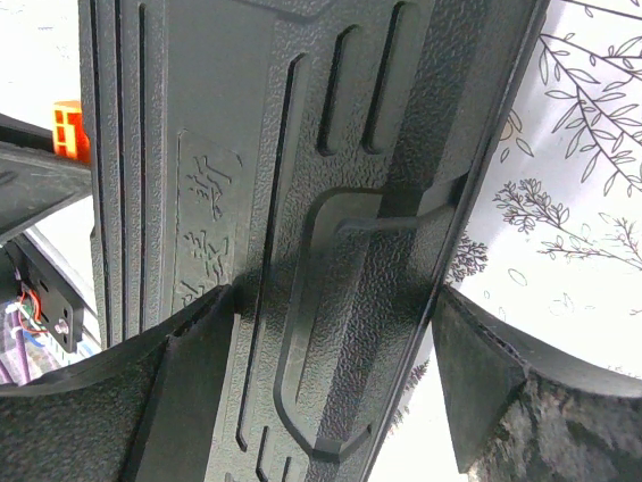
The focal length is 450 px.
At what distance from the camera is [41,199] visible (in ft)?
0.69

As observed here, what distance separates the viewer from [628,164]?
0.12 meters

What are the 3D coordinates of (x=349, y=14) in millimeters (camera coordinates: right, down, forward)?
(6, -47, 92)

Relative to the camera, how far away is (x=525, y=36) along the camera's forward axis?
0.324 ft

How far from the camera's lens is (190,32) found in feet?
0.40

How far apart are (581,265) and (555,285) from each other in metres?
0.01

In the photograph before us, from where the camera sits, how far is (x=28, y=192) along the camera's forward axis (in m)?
0.21

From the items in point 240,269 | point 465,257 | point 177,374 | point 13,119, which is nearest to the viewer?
point 177,374

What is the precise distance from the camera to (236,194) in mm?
131

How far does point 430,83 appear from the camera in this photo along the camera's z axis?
0.09 m

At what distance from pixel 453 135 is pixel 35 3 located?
31.3 cm

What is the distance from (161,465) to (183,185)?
3.44 inches

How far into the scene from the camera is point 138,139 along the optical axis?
0.504ft

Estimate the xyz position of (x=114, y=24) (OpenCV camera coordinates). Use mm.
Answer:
(-66, -69, 143)

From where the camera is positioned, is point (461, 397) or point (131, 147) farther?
point (131, 147)

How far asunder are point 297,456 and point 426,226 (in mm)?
93

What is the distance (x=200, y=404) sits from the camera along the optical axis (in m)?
0.11

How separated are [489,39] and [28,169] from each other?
0.20m

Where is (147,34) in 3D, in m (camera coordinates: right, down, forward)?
(-0.053, -0.062, 0.135)

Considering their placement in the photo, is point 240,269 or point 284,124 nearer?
point 284,124

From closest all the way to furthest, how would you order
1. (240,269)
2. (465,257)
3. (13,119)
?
(240,269)
(465,257)
(13,119)

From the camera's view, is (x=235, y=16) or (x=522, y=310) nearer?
(x=235, y=16)

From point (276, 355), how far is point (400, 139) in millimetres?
78
